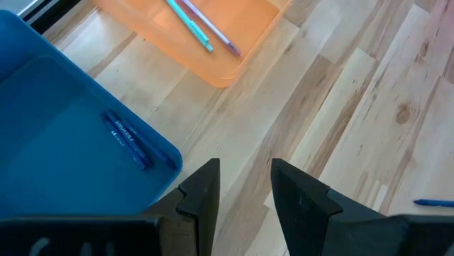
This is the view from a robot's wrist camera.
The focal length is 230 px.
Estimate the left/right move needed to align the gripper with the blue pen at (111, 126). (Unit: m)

left 0.153 meters

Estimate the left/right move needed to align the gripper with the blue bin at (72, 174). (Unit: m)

left 0.192 meters

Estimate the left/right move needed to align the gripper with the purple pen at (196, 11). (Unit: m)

left 0.058 meters

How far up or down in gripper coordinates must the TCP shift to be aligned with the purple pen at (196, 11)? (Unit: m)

up 0.103 meters

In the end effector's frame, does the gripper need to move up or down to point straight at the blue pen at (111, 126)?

down

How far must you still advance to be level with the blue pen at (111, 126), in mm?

165 millimeters

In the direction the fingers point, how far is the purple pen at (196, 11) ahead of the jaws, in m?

0.270 meters

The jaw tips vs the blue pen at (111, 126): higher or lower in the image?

lower

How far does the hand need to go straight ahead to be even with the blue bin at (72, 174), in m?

0.133 meters

